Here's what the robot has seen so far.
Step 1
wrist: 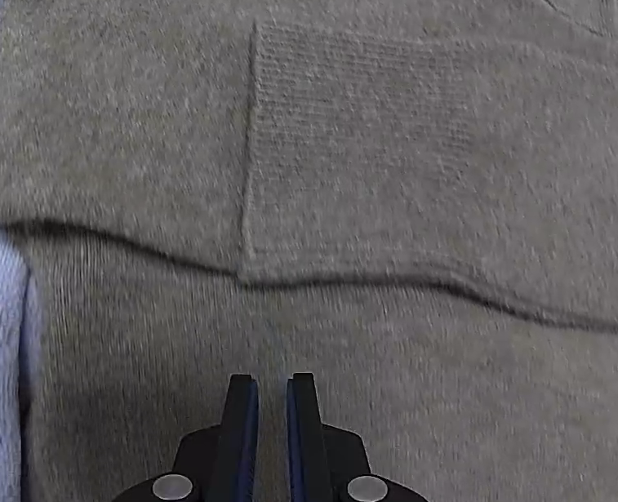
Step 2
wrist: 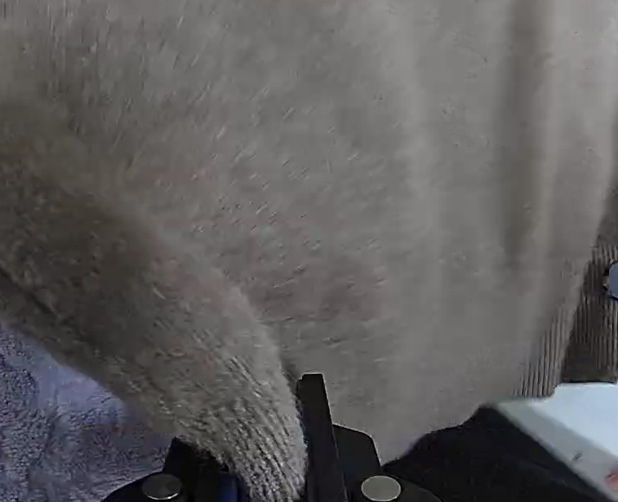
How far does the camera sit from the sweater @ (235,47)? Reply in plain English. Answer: The sweater @ (235,47) sits about 10.8 centimetres away.
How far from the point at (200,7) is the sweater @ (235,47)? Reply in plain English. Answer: About 1.3 centimetres apart.
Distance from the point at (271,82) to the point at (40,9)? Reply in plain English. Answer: The distance is about 5.6 centimetres.
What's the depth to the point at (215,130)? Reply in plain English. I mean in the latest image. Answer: The depth is 11.0 centimetres.
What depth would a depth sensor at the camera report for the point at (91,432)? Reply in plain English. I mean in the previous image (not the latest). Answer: 12.4 centimetres.
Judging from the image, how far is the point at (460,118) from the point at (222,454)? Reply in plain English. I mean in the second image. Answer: That's roughly 13.2 centimetres.
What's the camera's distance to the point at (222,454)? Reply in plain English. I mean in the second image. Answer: 8.1 centimetres.
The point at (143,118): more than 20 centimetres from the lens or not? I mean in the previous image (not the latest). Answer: no
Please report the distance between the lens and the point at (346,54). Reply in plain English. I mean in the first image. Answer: It's roughly 15.9 centimetres from the lens.
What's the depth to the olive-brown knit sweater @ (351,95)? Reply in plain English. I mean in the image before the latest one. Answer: Its depth is about 15.9 centimetres.
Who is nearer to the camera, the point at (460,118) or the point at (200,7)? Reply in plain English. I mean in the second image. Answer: The point at (200,7) is closer to the camera.
